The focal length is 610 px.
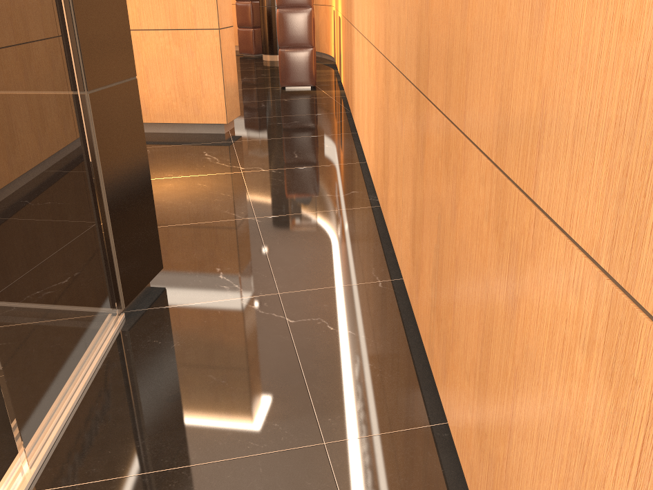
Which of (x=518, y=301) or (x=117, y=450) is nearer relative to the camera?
(x=518, y=301)

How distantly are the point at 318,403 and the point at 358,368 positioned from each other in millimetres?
243

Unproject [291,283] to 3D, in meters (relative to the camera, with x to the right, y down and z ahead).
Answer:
(-0.16, 0.18, 2.83)

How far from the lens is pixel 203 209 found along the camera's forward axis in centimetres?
381

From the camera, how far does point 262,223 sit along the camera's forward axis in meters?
3.56

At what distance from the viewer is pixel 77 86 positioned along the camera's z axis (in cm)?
217

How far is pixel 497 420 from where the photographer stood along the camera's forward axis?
125cm

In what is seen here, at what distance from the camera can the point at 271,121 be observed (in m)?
6.23

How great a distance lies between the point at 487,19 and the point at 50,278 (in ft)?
4.84

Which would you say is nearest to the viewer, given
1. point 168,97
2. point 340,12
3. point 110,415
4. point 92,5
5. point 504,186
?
point 504,186

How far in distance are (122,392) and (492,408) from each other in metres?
1.33

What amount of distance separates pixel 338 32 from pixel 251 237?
601cm

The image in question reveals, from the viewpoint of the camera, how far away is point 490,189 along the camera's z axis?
125cm

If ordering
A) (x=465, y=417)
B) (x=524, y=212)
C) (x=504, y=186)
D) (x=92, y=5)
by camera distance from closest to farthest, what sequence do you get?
1. (x=524, y=212)
2. (x=504, y=186)
3. (x=465, y=417)
4. (x=92, y=5)

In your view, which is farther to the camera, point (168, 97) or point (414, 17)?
point (168, 97)

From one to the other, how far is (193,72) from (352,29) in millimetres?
1482

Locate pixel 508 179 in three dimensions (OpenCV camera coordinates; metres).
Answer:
(0.34, -0.12, 1.15)

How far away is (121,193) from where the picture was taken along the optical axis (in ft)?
8.08

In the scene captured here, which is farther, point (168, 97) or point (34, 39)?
point (168, 97)

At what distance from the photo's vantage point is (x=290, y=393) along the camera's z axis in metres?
2.07

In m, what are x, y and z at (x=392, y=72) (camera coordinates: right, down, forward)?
(0.30, -0.78, 2.78)

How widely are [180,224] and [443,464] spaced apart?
229 centimetres

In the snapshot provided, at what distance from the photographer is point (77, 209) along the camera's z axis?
214 centimetres
